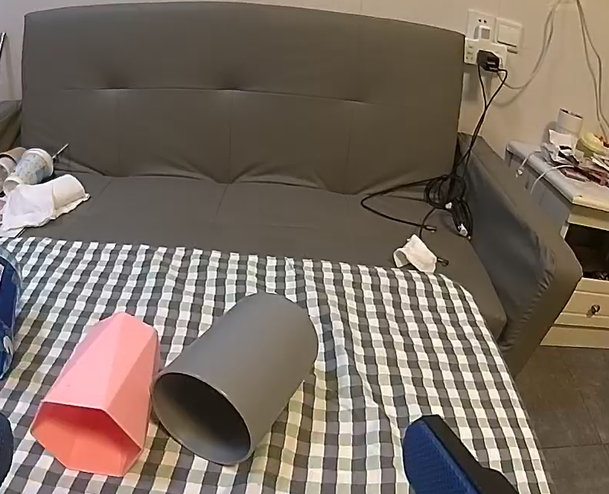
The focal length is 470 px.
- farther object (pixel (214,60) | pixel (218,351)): pixel (214,60)
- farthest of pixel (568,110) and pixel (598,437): pixel (568,110)
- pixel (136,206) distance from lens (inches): 38.8
